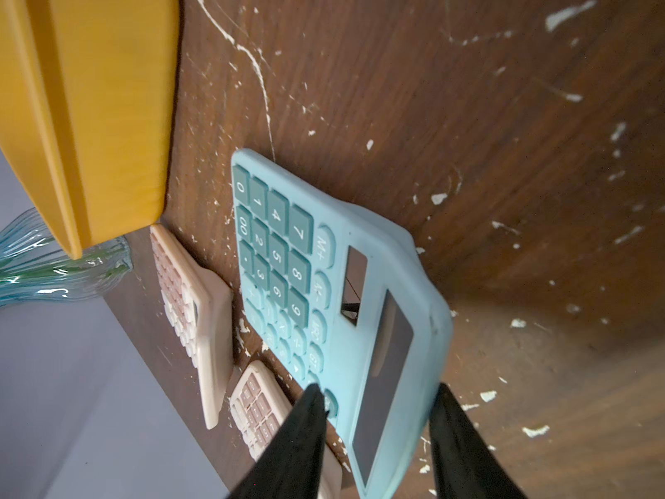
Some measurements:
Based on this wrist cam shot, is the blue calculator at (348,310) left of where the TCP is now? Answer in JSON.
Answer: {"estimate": true}
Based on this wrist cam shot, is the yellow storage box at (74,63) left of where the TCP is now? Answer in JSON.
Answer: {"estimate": true}
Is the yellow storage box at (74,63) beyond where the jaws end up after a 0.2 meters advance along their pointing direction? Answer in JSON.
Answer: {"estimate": false}
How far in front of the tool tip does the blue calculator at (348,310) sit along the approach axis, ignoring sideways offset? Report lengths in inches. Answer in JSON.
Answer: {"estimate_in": 0.9}
